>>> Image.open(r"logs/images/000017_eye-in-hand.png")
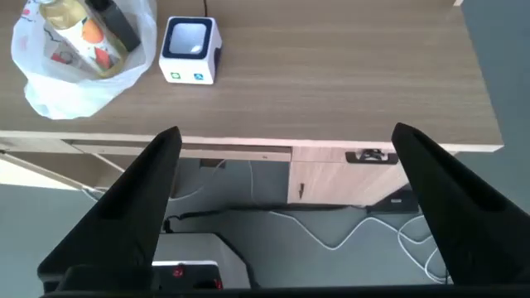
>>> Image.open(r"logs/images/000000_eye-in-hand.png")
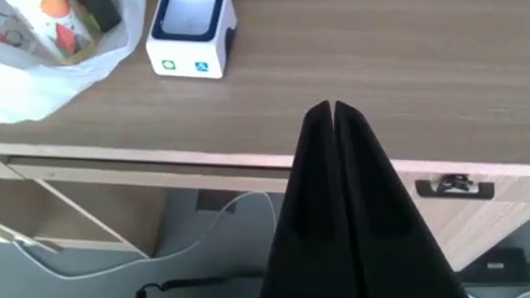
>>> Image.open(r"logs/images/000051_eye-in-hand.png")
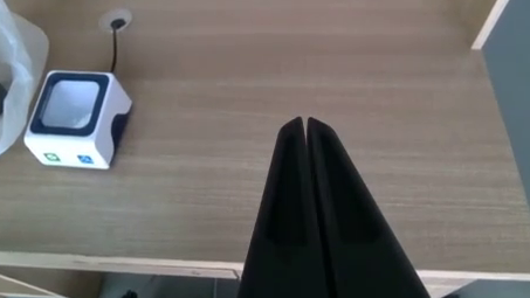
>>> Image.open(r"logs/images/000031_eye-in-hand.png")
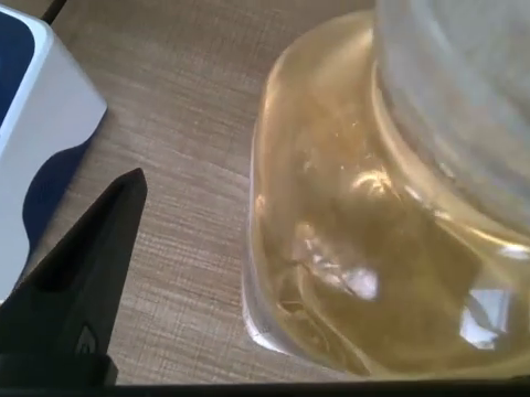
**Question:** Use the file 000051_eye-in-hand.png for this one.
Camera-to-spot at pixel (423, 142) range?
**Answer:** Roughly 0.490m.

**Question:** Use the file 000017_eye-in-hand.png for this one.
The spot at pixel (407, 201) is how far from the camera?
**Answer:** 1.101m.

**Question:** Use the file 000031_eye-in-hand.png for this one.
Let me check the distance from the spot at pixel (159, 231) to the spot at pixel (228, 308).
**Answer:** My estimate is 0.051m.

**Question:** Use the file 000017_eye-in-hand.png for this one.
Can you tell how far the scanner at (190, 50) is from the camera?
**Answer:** 0.490m.

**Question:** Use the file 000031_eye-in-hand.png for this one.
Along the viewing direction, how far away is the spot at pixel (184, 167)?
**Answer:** Looks like 0.188m.

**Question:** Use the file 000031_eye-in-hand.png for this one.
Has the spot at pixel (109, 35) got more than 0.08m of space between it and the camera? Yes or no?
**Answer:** yes

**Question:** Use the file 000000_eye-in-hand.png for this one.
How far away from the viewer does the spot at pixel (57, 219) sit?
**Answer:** The depth is 1.133m.

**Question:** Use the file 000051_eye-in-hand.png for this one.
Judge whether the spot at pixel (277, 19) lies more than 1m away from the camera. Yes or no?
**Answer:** no

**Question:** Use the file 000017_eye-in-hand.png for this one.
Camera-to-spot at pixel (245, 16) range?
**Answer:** The camera is 0.599m from the spot at pixel (245, 16).

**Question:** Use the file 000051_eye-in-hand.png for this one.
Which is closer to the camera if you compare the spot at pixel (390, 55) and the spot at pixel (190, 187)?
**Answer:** The spot at pixel (190, 187) is closer.

